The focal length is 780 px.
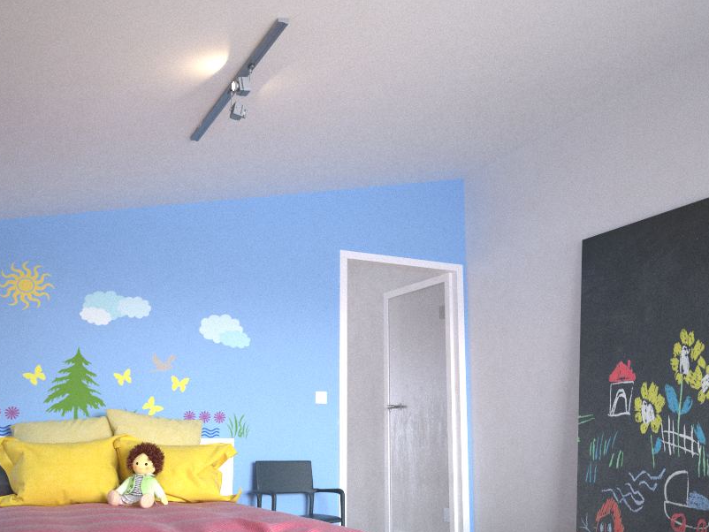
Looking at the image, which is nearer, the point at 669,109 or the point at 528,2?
the point at 528,2

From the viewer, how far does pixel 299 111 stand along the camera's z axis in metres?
3.83

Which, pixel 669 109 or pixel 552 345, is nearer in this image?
pixel 669 109

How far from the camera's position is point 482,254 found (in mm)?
5829

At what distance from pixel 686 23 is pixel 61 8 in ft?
9.27

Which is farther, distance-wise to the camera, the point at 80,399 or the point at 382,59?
the point at 80,399

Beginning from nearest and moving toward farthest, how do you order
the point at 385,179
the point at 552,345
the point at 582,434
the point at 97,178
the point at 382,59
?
1. the point at 382,59
2. the point at 97,178
3. the point at 582,434
4. the point at 552,345
5. the point at 385,179

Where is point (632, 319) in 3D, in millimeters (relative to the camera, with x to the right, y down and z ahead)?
(1530, 296, 4330)

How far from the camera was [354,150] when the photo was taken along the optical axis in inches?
186

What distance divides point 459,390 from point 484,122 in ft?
6.72

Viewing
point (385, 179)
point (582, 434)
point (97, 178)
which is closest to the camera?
point (97, 178)

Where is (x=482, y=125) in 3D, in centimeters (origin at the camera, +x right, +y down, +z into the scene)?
(77, -85, 476)

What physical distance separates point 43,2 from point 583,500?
3.66 meters

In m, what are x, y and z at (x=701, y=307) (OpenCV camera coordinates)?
(1.73, 0.21, 3.94)

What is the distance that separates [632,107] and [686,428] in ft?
6.20

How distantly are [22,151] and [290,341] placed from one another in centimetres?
224

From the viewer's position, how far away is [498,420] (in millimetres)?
5442

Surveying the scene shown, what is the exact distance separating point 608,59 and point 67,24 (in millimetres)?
2697

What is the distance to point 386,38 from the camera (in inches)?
126

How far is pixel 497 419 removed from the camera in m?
5.45

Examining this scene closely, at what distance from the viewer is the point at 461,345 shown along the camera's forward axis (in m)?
5.83

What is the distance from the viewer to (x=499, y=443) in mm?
5405

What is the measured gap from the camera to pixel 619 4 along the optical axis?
11.0 feet
